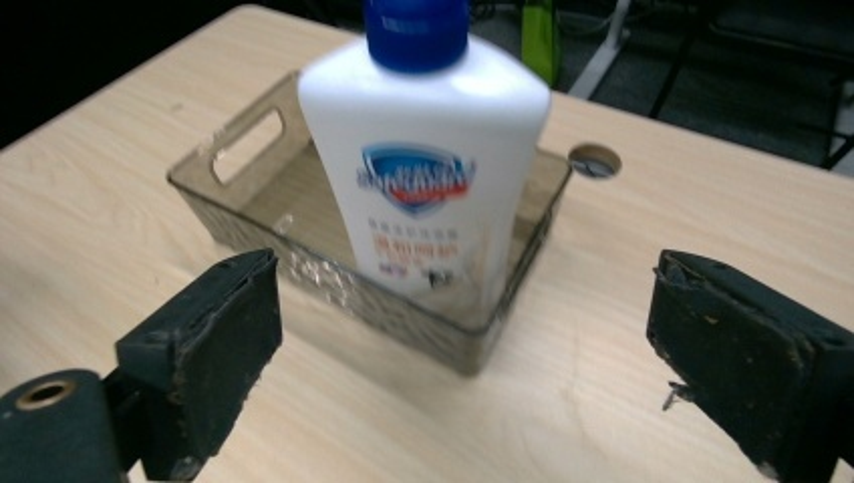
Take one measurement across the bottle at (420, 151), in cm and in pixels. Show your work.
Physical size ≈ 9.6 cm
Endpoints: (309, 124), (524, 177)
Size in pixels = sqrt((524 - 309)^2 + (177 - 124)^2) = 221 px
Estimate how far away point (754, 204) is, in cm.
38.3
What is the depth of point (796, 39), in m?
0.906
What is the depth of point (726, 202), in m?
0.385
